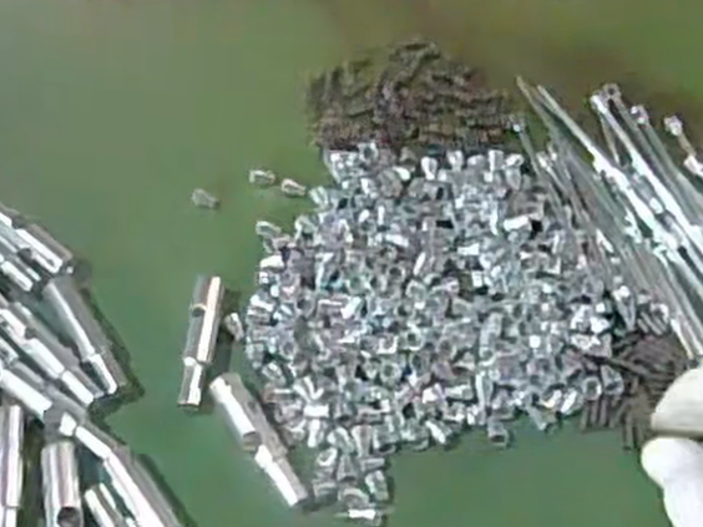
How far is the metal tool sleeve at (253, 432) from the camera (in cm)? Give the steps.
Endpoints: (218, 375), (302, 508)
Actual size ≈ 5.3 cm
Apparent size = √((302 − 218)² + (508 − 375)²) = 157 px
Focal length ≈ 970 px
Distance = focal length × actual size / apparent size = 970 × 5.3 / 157 = 32.7 cm
